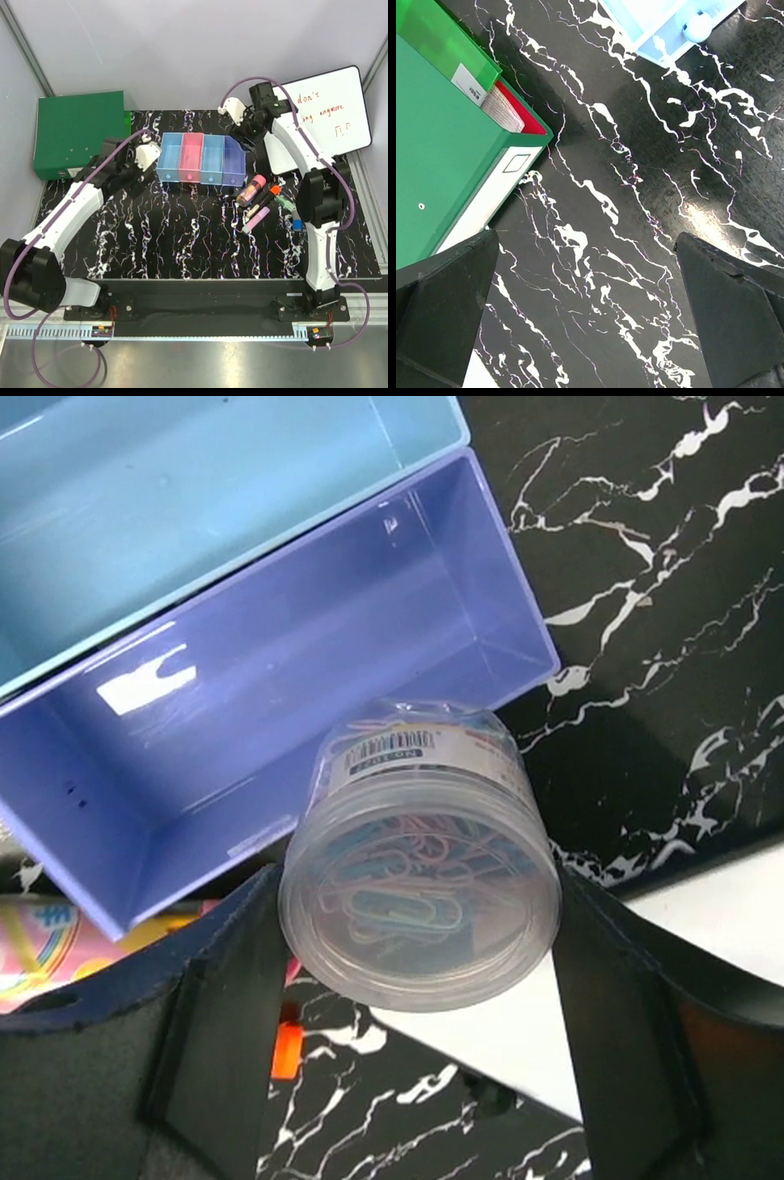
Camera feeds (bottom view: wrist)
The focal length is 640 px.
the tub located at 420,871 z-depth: 0.134 m
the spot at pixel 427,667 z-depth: 0.269 m
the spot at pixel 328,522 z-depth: 0.179 m
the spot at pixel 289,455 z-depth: 0.236 m
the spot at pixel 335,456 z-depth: 0.239 m
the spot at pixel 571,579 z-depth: 0.274 m
